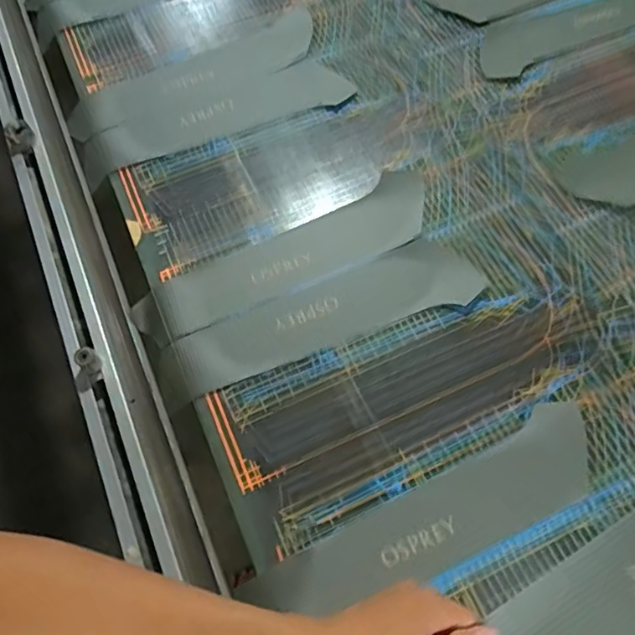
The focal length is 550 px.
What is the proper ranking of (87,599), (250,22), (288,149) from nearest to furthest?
(87,599)
(288,149)
(250,22)

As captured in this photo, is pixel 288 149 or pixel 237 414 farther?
pixel 288 149

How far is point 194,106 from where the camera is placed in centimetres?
93.0

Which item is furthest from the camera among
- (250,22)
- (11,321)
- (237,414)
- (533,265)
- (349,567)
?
(11,321)

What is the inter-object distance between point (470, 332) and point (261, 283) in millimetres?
288

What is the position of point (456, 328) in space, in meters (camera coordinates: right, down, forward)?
(0.184, 0.015, 0.733)

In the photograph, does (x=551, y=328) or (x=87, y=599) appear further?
(x=551, y=328)

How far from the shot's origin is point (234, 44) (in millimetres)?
1008

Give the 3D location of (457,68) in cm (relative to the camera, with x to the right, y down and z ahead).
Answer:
(24.3, -43.1, 95.5)

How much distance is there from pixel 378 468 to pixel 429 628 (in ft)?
0.859

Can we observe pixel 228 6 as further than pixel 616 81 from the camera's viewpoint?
Yes

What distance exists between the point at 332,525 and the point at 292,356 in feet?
0.691

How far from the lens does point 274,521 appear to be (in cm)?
62.8

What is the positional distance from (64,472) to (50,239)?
74.1cm

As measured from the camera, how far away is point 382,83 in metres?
0.941

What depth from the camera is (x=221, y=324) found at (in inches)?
28.96

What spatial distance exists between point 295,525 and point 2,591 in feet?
1.129

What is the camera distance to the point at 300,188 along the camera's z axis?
835 mm

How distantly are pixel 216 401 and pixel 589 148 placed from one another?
0.684 meters

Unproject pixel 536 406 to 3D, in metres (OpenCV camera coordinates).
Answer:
(0.267, 0.109, 0.674)

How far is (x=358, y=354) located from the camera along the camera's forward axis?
71.1cm

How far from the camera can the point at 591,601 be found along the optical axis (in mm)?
421

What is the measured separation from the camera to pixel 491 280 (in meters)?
0.759
